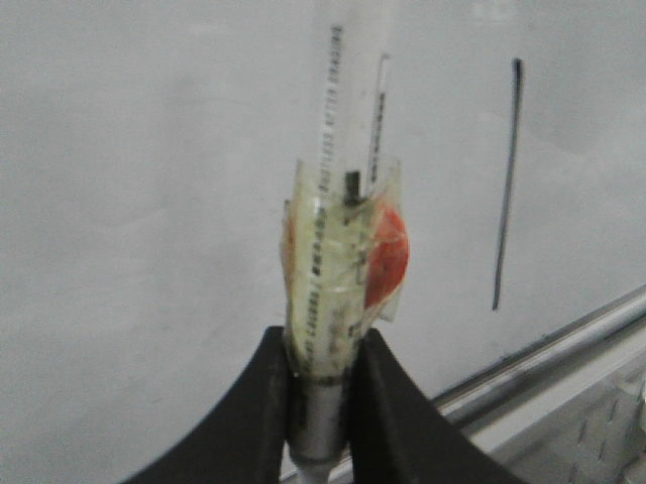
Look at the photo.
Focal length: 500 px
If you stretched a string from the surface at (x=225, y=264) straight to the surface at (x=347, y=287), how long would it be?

roughly 4.7 inches

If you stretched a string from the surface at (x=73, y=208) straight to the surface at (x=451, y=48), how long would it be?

roughly 7.1 inches

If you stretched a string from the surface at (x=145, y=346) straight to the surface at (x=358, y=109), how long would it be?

roughly 5.9 inches

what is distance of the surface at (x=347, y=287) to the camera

roughly 4.0 inches

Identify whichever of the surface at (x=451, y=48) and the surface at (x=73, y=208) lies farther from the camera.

the surface at (x=451, y=48)

